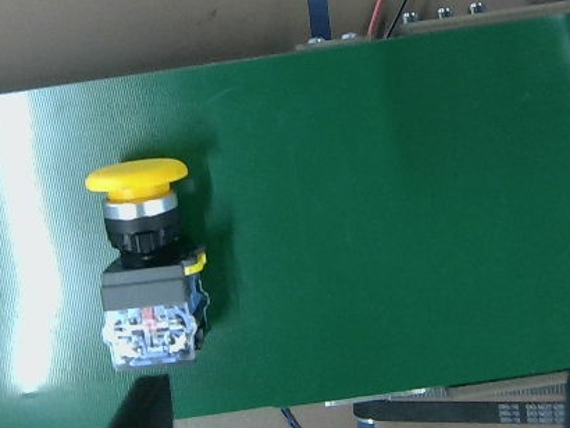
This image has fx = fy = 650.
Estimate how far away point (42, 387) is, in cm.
27.8
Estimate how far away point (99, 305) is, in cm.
27.7
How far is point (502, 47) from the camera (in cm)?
26.9
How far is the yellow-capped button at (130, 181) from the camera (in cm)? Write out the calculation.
Real size ~ 4.0 cm
Edge pixels: (87, 188), (186, 174)
Apparent size = sqrt((186 - 87)**2 + (188 - 174)**2) = 100 px
Distance from the camera = focal length * real size / apparent size = 650 * 4.0 / 100 = 26.0 cm
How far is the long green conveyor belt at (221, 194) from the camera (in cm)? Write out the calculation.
Real size ~ 14.7 cm
Edge pixels: (205, 67), (248, 407)
Apparent size = sqrt((248 - 205)**2 + (407 - 67)**2) = 343 px
Distance from the camera = focal length * real size / apparent size = 650 * 14.7 / 343 = 27.9 cm
